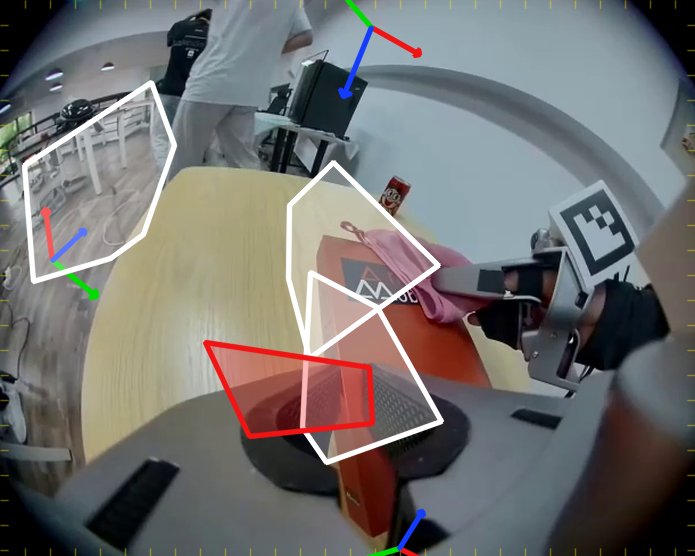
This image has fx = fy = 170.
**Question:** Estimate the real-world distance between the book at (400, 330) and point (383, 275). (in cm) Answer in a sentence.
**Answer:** Going straight from the book at (400, 330) to point (383, 275) covers 6.3cm.

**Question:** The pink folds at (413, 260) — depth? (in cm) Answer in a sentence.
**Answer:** The camera sees the pink folds at (413, 260) at a depth of 19.2cm.

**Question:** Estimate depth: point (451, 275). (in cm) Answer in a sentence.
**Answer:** From where the picture was taken, point (451, 275) is about 15.7cm away.

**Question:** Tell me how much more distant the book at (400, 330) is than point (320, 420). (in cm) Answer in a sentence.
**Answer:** The camera's distance to the book at (400, 330) is greater than its distance to point (320, 420) by 6.4cm.

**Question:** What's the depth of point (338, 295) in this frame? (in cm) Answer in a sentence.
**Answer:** Measured from the camera, point (338, 295) is 14.3cm away.

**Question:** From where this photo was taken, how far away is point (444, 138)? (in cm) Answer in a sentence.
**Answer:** Looking through the camera, point (444, 138) is about 80.3cm away.

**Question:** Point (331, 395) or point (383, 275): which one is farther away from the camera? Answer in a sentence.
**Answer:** Of point (331, 395) and point (383, 275), the one with the larger depth is point (383, 275).

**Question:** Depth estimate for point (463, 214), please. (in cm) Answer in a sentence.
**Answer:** In camera coordinates, point (463, 214) has a depth of 81.2cm.

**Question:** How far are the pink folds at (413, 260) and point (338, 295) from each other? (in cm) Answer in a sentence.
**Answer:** distance from the pink folds at (413, 260) to point (338, 295) is roughly 10.4cm

